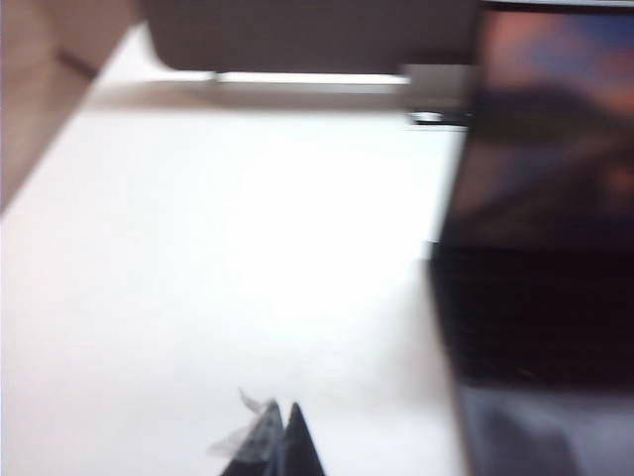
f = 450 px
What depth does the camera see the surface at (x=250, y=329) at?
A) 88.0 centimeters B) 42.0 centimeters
B) 42.0 centimeters
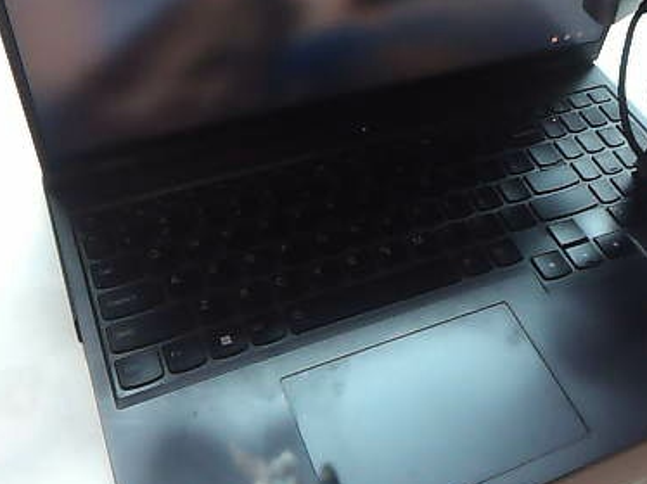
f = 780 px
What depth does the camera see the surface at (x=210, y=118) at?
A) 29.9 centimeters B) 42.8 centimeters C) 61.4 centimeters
B) 42.8 centimeters
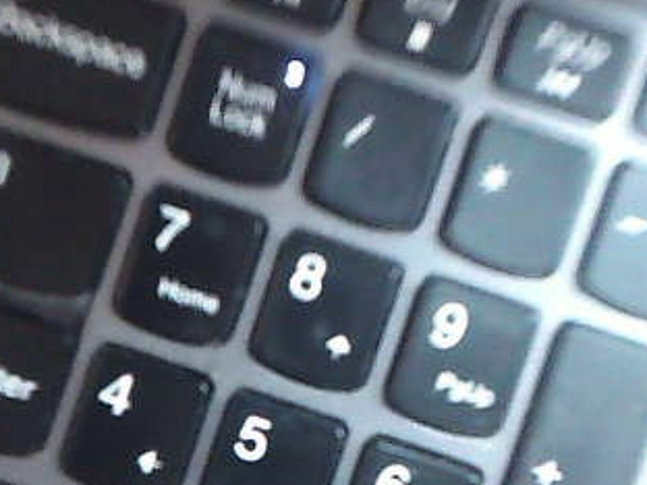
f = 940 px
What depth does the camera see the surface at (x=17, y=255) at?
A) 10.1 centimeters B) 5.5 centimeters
A) 10.1 centimeters
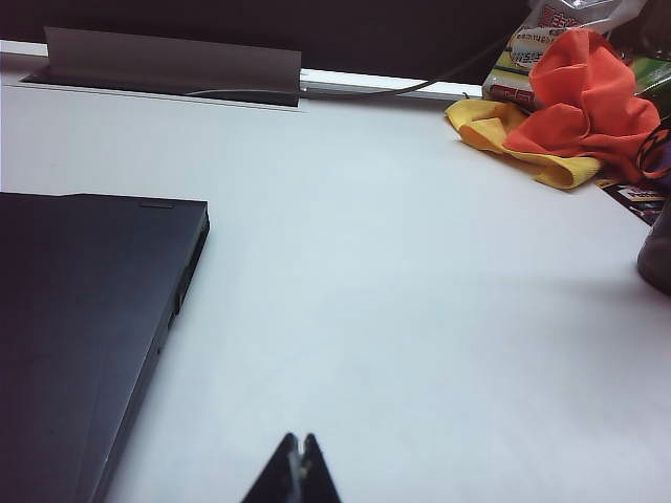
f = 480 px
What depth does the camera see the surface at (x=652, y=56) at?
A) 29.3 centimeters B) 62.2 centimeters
B) 62.2 centimeters
